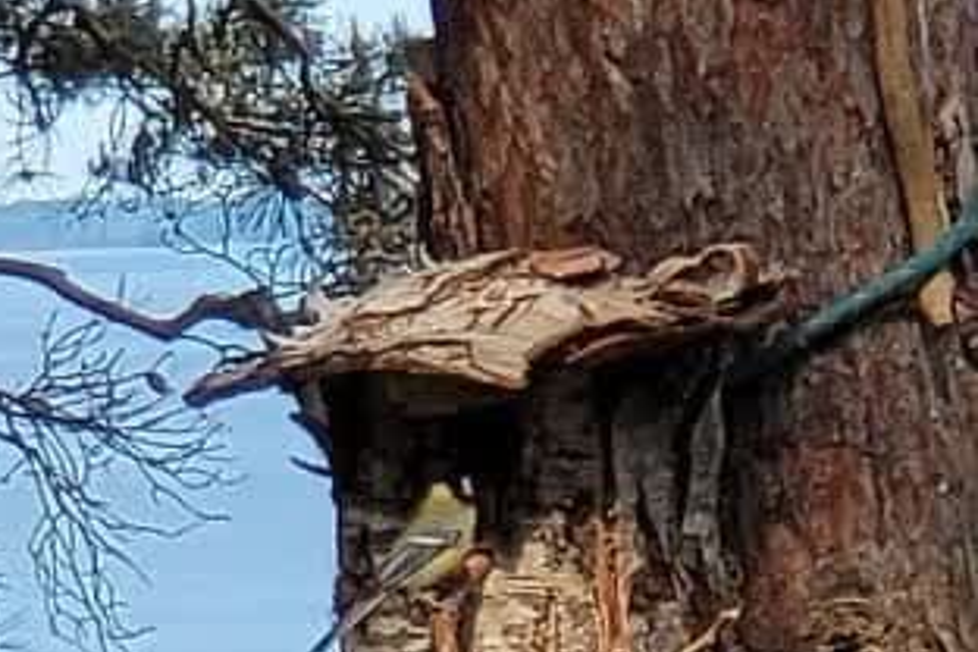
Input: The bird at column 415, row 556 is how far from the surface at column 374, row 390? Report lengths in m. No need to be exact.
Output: Approximately 0.1 metres
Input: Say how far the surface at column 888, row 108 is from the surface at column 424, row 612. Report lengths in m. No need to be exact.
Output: Approximately 0.5 metres
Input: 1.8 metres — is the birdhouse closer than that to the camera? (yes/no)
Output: No
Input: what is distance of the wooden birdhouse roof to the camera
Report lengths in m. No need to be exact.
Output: Approximately 2.9 metres
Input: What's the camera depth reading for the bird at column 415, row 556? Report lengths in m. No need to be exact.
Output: Approximately 3.0 metres
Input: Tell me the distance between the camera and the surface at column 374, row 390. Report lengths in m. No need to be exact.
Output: Approximately 3.0 metres
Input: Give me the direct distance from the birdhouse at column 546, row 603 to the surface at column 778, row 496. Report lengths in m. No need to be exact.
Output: Approximately 0.2 metres
